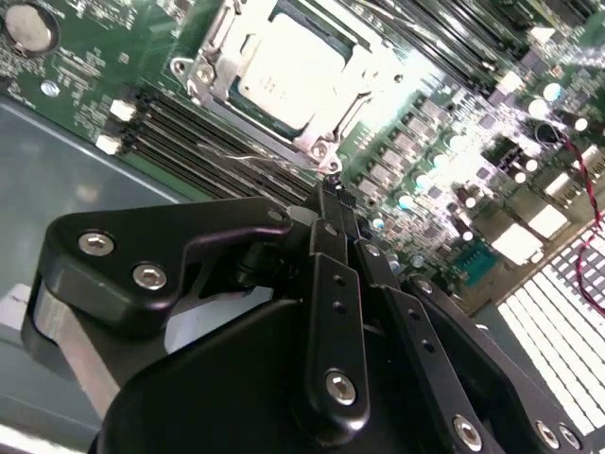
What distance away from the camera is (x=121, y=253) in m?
0.074

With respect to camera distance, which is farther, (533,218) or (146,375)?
(533,218)

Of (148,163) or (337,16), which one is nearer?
(337,16)

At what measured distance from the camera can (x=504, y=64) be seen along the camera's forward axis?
175 millimetres

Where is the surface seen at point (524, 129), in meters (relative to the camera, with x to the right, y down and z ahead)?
(0.120, -0.051, 0.199)

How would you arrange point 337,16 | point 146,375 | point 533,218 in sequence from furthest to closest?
point 533,218 → point 337,16 → point 146,375

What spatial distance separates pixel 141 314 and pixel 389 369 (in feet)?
0.178

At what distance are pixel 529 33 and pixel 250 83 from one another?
128 mm

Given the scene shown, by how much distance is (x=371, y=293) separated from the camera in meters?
0.106

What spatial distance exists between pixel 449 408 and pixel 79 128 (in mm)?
216

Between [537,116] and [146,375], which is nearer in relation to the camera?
[146,375]

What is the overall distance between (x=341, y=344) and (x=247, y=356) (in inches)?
0.73

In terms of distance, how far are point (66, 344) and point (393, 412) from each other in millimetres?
65

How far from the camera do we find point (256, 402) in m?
0.064

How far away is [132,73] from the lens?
18.8 cm

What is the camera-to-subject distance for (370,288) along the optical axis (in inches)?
4.19

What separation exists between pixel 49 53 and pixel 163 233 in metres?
0.161

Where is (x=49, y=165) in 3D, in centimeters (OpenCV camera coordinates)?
(-13.5, -3.1, 19.9)

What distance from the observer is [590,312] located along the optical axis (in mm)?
166

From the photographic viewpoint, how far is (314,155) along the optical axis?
7.92 inches

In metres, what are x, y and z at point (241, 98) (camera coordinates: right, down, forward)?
(-0.030, -0.063, 0.189)

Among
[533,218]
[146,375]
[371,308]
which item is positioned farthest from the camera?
[533,218]

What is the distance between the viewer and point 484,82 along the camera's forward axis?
0.175 metres
